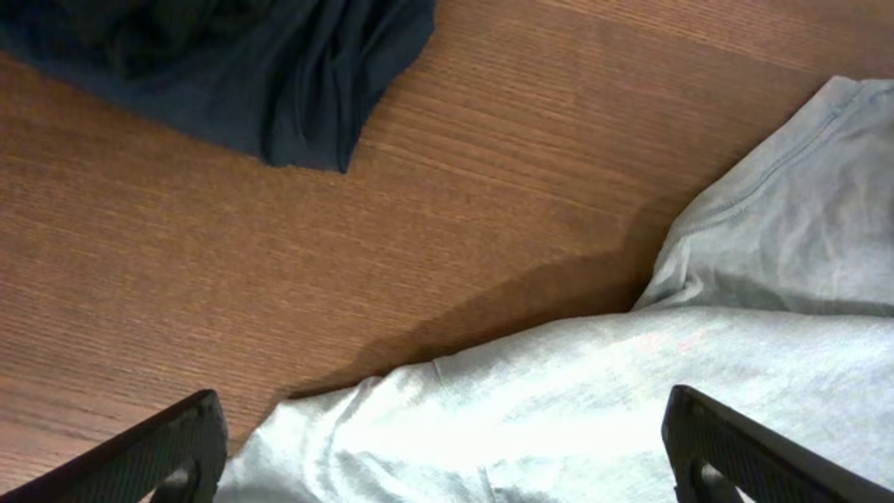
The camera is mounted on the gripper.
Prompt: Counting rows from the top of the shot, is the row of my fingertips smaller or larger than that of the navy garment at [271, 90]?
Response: Larger

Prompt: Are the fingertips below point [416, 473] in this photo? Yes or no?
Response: No

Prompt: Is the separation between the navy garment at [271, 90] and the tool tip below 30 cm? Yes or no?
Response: Yes

